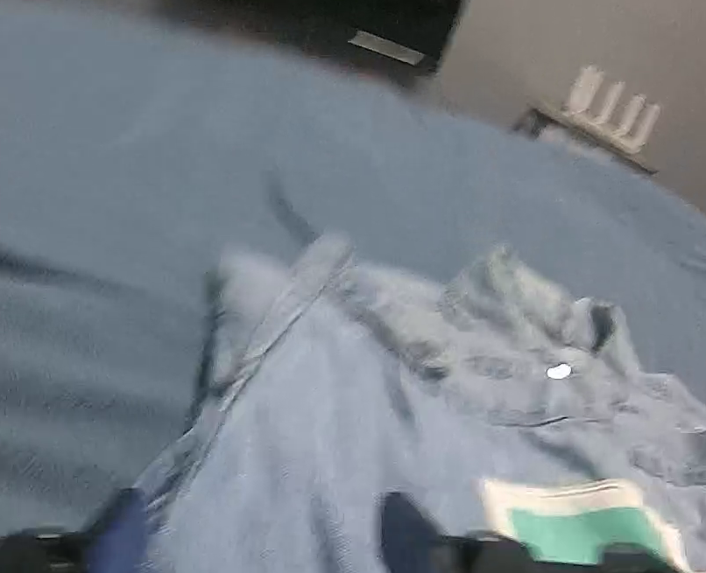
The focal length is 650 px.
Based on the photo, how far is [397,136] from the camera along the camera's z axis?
89.8 centimetres

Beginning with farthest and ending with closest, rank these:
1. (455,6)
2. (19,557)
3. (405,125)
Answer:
(455,6) → (405,125) → (19,557)

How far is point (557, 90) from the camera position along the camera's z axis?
1975mm

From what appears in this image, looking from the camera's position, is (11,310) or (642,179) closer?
(11,310)

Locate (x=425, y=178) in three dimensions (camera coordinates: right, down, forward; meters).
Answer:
(0.090, -0.132, 0.788)

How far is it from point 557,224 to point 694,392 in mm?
334

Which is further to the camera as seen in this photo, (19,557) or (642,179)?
(642,179)

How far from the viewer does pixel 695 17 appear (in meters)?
1.843

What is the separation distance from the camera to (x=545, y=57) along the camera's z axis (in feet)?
6.329

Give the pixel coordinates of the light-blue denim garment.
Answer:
(335, 430)

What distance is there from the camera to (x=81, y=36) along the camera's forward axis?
0.840m

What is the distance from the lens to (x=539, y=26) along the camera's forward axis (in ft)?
6.190

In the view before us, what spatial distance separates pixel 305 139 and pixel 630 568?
705mm

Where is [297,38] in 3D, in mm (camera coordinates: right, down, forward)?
(-146, -735, 1829)

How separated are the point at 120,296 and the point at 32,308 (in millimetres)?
53

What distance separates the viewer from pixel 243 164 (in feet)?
2.068

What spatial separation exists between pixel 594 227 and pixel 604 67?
51.28 inches

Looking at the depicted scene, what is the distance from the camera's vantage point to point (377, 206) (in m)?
0.660
